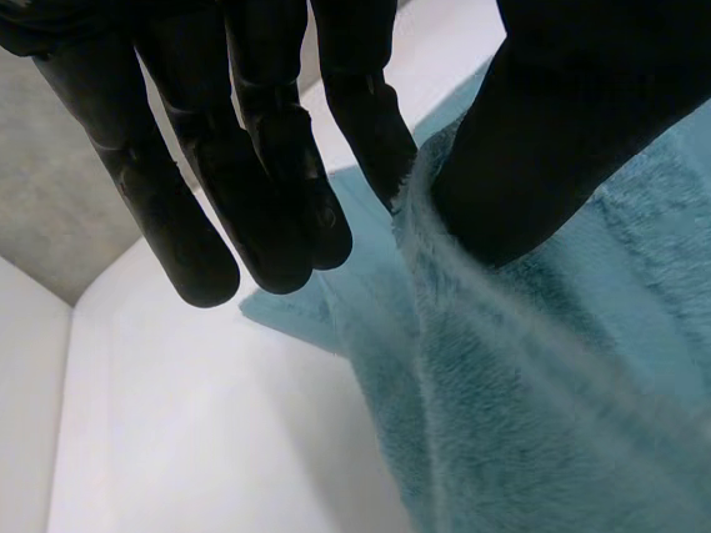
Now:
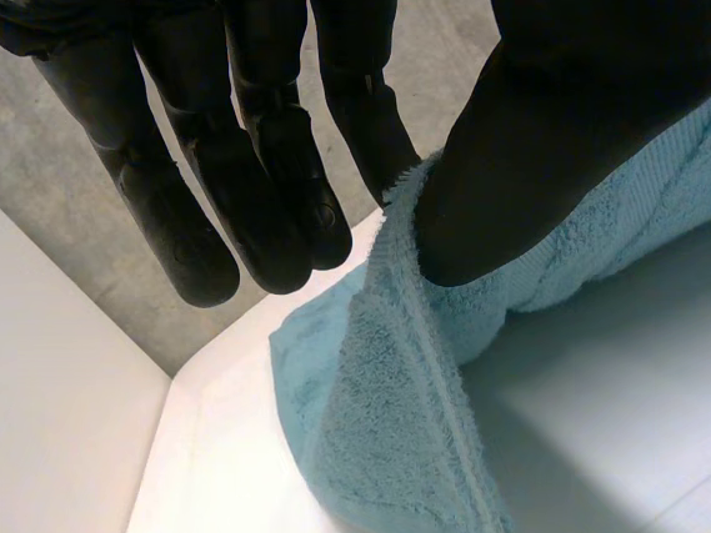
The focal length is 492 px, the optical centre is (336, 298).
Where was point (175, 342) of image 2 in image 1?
[72, 269]
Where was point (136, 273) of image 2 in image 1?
[16, 200]
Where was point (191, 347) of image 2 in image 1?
[91, 273]
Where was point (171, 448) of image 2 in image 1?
[89, 377]
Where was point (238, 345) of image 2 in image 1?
[141, 269]
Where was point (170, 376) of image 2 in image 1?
[71, 305]
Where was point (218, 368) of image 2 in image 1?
[124, 294]
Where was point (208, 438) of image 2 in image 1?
[125, 364]
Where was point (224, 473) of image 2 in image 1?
[148, 396]
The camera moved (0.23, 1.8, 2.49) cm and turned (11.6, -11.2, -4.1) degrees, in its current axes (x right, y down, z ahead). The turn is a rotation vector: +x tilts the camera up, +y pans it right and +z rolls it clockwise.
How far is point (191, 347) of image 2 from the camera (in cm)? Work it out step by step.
In image 1: (91, 273)
Lens distortion: small
With the camera's turn undone = (91, 273) rotated by (-11.6, 11.2, 4.1) degrees = (199, 358)
Shift in y = 358 - 347 = 11 px
Pixels from centre = 358 - 298 = 60 px
Depth = (focal length * move down - pixels from centre * move ahead) / shift = (492 * 1.8 - 60 * 2.49) / 11 = (885.6 - 149.4) / 11 = 736.2 / 11 = 66.9 cm
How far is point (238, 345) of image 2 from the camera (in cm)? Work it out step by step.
In image 1: (141, 269)
Lens distortion: small
With the camera's turn undone = (141, 269) rotated by (-11.6, 11.2, 4.1) degrees = (244, 358)
Shift in y = 358 - 345 = 13 px
Pixels from centre = 358 - 298 = 60 px
Depth = (focal length * move down - pixels from centre * move ahead) / shift = (492 * 1.8 - 60 * 2.49) / 13 = (885.6 - 149.4) / 13 = 736.2 / 13 = 56.6 cm
